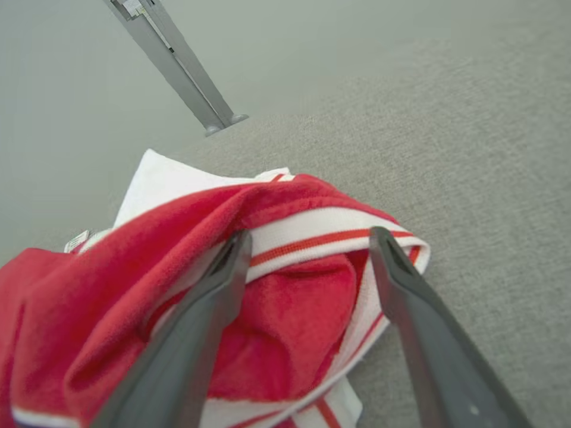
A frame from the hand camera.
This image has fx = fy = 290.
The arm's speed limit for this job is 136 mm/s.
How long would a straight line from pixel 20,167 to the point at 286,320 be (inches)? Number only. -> 33.2
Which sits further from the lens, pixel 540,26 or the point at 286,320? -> pixel 540,26
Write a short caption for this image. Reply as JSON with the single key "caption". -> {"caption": "Gripper fingers at a crumpled piece of fabric"}
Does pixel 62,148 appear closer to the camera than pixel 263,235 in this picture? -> No
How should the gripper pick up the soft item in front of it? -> Pinch a raised fold firmly between the fingers and lift slowly so the fabric doesn't slip or snag.
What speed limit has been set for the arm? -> 136 mm/s
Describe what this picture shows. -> A gripper's two dark fingers reach toward a crumpled red and white striped cloth lying on a plain grey surface, with a grey metal post behind it.
